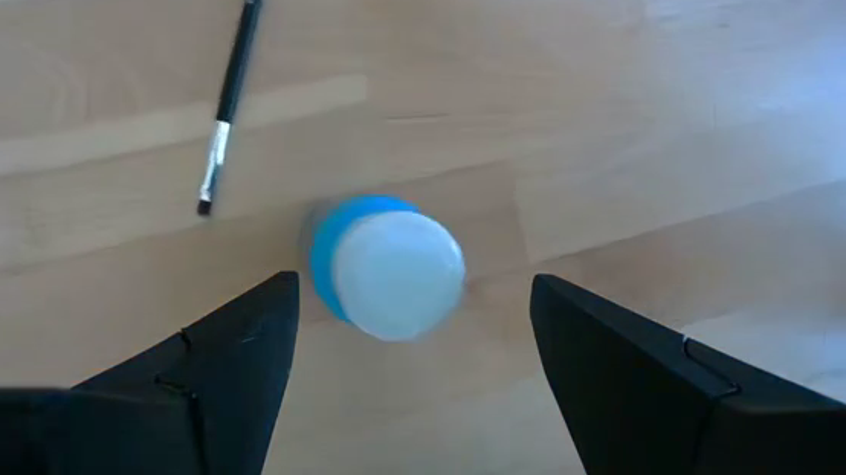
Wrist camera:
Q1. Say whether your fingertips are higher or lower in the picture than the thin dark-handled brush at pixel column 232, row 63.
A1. lower

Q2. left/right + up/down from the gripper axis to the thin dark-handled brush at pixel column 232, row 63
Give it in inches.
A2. left: 2.4 and up: 1.7

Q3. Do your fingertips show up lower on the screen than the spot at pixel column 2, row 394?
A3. no

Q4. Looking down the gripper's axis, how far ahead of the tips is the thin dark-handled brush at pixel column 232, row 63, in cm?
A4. 9.7

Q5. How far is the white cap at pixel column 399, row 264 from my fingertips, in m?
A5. 0.012

